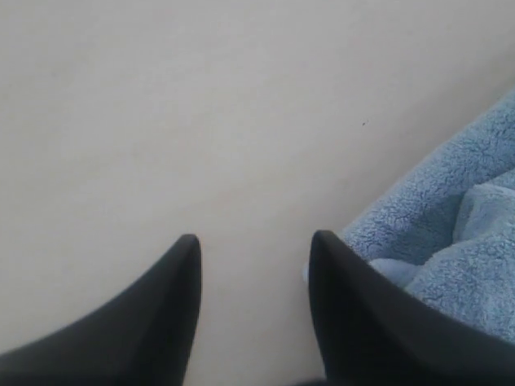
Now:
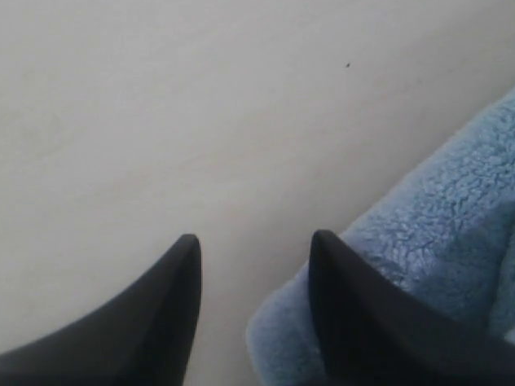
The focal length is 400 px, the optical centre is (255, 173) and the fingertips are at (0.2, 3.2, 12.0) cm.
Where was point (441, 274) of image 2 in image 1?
[415, 234]
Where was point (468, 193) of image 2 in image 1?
[429, 187]
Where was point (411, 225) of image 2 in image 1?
[398, 204]
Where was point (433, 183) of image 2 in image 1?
[410, 182]
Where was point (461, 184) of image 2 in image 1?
[426, 182]
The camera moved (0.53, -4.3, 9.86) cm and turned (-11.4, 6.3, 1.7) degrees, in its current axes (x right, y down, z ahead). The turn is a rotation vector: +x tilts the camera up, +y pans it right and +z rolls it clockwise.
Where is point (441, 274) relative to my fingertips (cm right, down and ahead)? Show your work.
In image 1: (415, 234)
Lens distortion: small
Without the rotation = (415, 234) rotated by (11.4, -6.3, -1.7) degrees = (365, 149)
Disparity in y = 149 - 274 = -125 px
Pixels from centre = 149 - 173 = -24 px
Depth = (focal length × move down - pixels from centre × move ahead) / disparity = (400 × (-4.3) - (-24) × 9.86) / (-125) = (-1720 - (-236.64)) / (-125) = -1483.36 / (-125) = 11.9 cm
Right of the camera = (x - centre x) × depth / focal length = (441 - 255) × 11.9 / 400 = 5.5 cm
Down from the camera = (y - centre y) × depth / focal length = (274 - 173) × 11.9 / 400 = 3.0 cm
From the fingertips = (right, down, depth) - fingertips = (5.5, 3.0, 11.9) - (0.2, 3.2, 12.0) = (5.3, -0.2, -0.1) cm
Would the fingertips close on that exact spot? no
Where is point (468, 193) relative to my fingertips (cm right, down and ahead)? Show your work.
In image 1: (429, 187)
Lens distortion: small
Without the rotation = (429, 187) rotated by (11.4, -6.3, -1.7) degrees = (380, 103)
Disparity in y = 103 - 193 = -90 px
Pixels from centre = 103 - 173 = -70 px
Depth = (focal length × move down - pixels from centre × move ahead) / disparity = (400 × (-4.3) - (-70) × 9.86) / (-90) = (-1720 - (-690.2)) / (-90) = -1029.8 / (-90) = 11.4 cm
Right of the camera = (x - centre x) × depth / focal length = (468 - 255) × 11.4 / 400 = 6.1 cm
Down from the camera = (y - centre y) × depth / focal length = (193 - 173) × 11.4 / 400 = 0.6 cm
From the fingertips = (right, down, depth) - fingertips = (6.1, 0.6, 11.4) - (0.2, 3.2, 12.0) = (5.9, -2.6, -0.6) cm
Would the fingertips close on that exact spot? no
